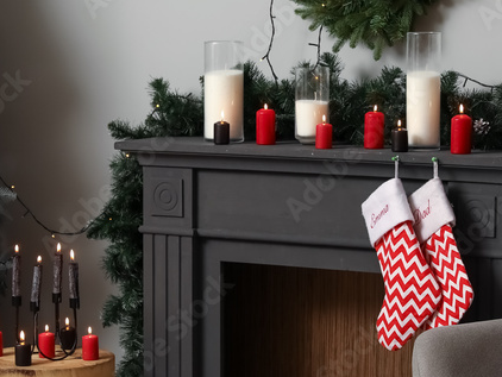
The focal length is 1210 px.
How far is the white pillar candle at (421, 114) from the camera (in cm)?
317.6
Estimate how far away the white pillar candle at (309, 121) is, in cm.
334.4
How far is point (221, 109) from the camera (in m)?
3.420
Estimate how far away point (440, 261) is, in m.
3.031
